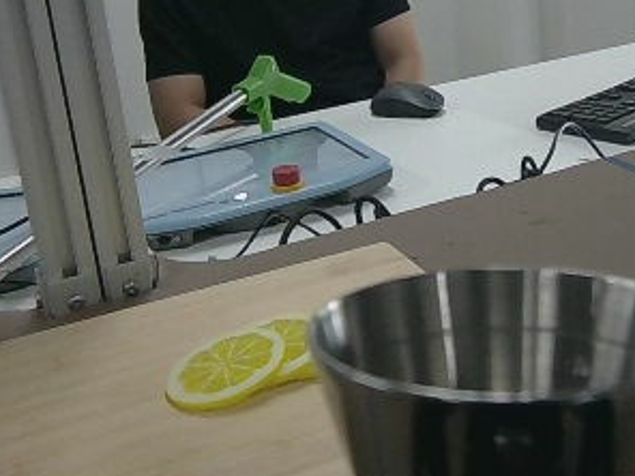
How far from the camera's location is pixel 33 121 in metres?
0.580

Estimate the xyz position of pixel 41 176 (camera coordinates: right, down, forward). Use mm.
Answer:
(-157, -36, 590)

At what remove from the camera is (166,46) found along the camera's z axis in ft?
5.589

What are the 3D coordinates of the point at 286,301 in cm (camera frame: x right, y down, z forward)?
(-1.7, 3.5, 57.0)

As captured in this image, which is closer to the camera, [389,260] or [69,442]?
[69,442]

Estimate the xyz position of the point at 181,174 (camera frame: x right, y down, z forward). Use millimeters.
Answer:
(-149, -71, 1121)

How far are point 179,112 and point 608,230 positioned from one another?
1.138 meters

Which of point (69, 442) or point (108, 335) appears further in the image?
point (108, 335)

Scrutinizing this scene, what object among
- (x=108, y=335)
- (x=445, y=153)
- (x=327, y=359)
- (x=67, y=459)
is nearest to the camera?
(x=327, y=359)

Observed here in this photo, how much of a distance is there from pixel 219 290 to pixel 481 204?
0.224 meters

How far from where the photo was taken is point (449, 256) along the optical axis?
2.121 ft

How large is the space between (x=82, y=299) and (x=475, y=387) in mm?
491

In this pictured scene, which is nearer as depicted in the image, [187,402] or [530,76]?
[187,402]

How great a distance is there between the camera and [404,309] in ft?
0.501

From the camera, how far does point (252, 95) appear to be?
1.213m

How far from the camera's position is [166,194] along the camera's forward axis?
1065 millimetres

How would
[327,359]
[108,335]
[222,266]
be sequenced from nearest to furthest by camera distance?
[327,359]
[108,335]
[222,266]

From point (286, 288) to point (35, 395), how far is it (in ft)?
0.491

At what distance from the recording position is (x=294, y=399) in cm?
47.1

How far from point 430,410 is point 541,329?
4.2 cm

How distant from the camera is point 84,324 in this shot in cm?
57.6

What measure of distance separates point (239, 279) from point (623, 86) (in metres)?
0.859

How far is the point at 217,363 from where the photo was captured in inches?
19.66
